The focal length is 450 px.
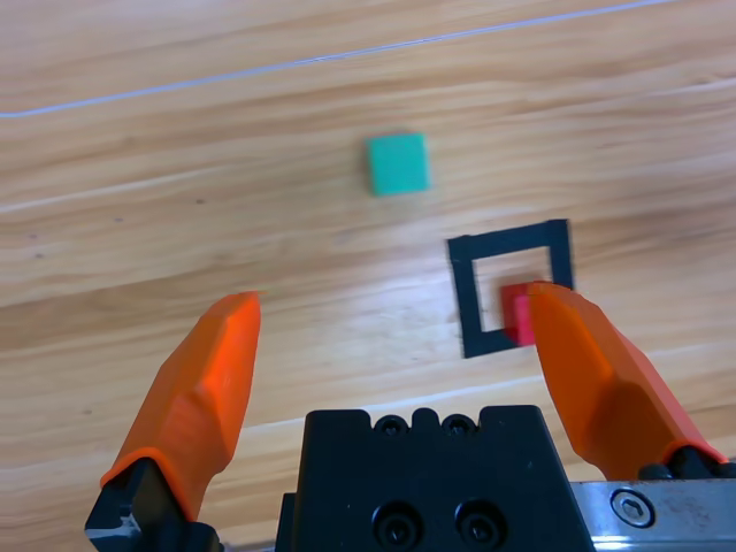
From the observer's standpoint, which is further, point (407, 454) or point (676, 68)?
point (676, 68)

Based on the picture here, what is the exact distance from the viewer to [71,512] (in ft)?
1.303

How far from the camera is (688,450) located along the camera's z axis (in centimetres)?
8.0

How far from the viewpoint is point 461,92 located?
352 millimetres

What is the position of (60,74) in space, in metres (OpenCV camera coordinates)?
(-0.234, -0.157, 0.341)

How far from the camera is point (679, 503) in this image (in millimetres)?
68

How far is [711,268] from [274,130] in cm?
38.1

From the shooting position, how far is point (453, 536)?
61mm

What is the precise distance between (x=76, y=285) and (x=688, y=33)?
52.6 centimetres

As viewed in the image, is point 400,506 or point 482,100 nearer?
point 400,506

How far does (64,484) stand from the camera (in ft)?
1.290

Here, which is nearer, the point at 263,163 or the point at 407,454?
the point at 407,454

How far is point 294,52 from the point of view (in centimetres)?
34.4

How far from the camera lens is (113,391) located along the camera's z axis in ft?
1.251

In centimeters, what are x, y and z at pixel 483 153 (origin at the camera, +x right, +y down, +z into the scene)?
(9.3, -10.0, 36.0)

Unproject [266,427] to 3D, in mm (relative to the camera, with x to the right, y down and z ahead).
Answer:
(-87, 128, 390)

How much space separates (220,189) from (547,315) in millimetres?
297

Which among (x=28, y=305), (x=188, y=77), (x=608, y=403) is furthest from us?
(x=28, y=305)

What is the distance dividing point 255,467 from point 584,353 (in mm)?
358

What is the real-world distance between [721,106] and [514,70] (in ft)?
0.562

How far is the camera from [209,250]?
0.365 m

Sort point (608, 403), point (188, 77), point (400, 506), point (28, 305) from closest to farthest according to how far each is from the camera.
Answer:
point (400, 506) → point (608, 403) → point (188, 77) → point (28, 305)
